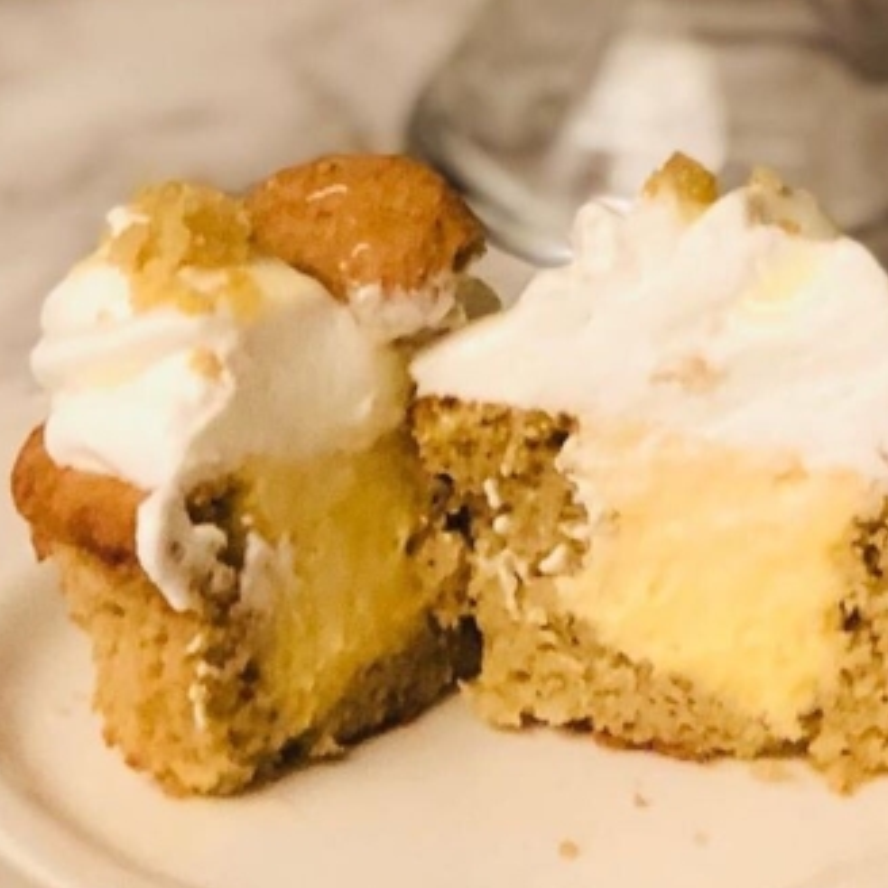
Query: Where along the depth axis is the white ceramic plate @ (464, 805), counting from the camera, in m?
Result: 0.597 m
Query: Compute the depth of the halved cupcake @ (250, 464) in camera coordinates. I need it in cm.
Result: 58.9 cm
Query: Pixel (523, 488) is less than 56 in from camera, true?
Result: Yes
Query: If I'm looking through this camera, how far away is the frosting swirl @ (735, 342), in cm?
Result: 59.2 cm
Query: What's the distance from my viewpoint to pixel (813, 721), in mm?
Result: 601 mm
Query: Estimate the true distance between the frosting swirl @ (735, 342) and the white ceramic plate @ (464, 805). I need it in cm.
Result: 6.3 cm
